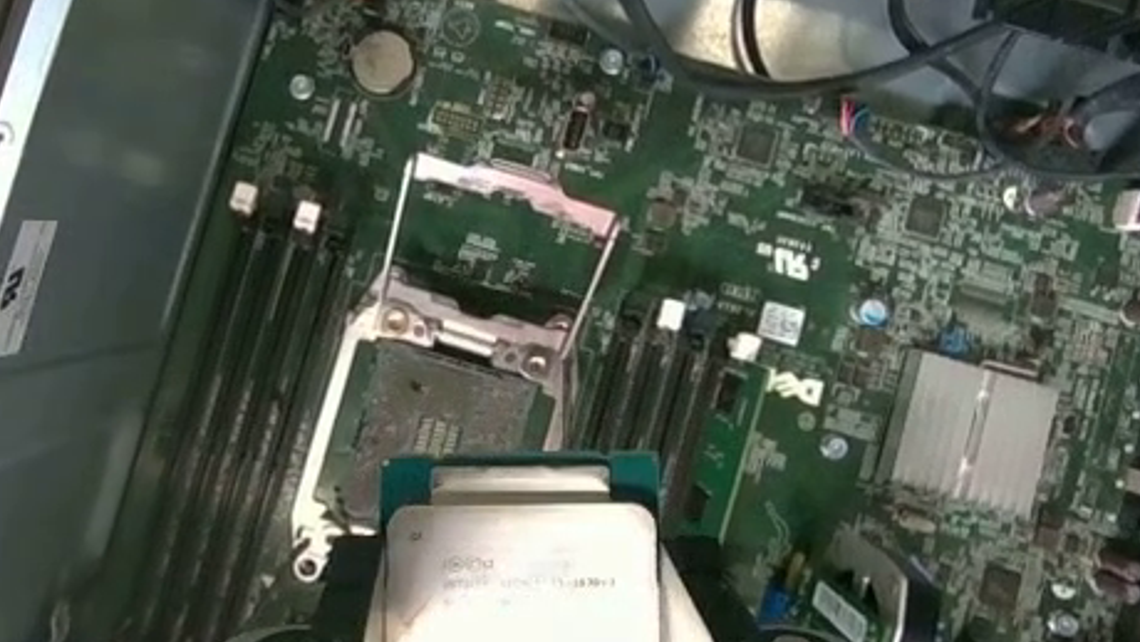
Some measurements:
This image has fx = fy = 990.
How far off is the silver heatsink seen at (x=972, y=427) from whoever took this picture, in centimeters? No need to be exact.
30 cm

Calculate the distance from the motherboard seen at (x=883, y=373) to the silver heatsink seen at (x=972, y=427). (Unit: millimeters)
29 mm

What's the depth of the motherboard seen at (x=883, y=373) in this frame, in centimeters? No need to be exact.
31 cm

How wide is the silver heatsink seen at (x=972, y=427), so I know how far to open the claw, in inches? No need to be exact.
2 in

